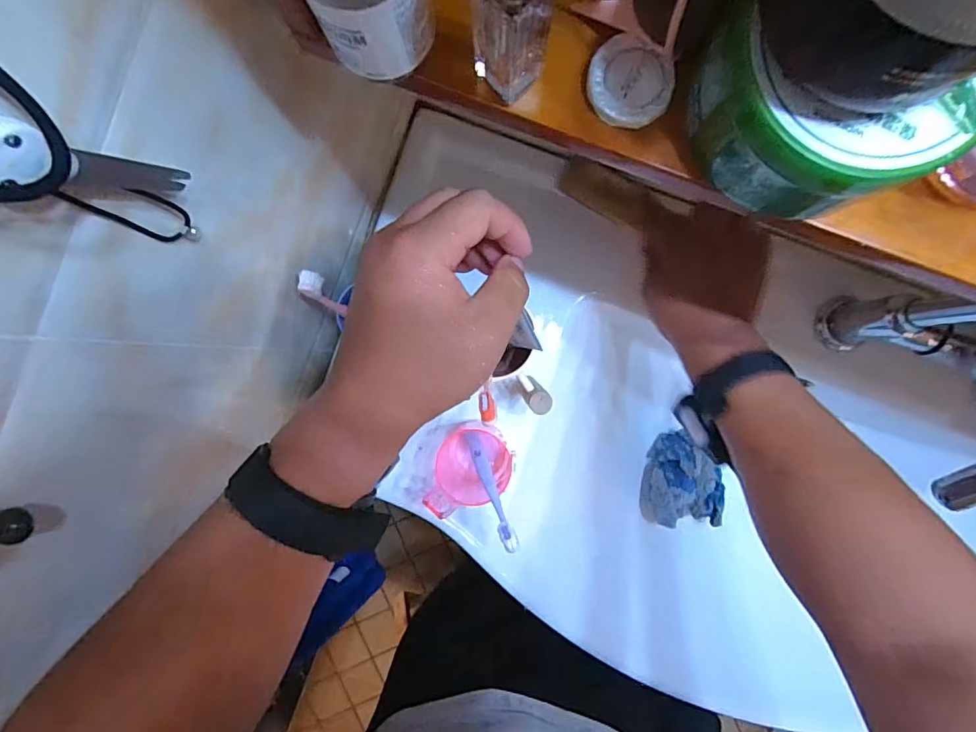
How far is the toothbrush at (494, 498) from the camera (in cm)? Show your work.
Edges: (472, 431), (512, 553)
Physical span across the line of sight ≈ 11.9 cm
Apparent span = √((512 − 472)² + (553 − 431)²) = 128 px
Focal length ≈ 490 px
Distance from the camera = focal length × physical span ÷ apparent span = 490 × 11.9 ÷ 128 = 45.6 cm
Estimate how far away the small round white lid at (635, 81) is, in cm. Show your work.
Edges: (630, 33), (630, 129)
Physical span across the line of sight ≈ 4.3 cm
Apparent span = 129 − 33 = 96 px
Distance from the camera = focal length × physical span ÷ apparent span = 490 × 4.3 ÷ 96 = 21.9 cm
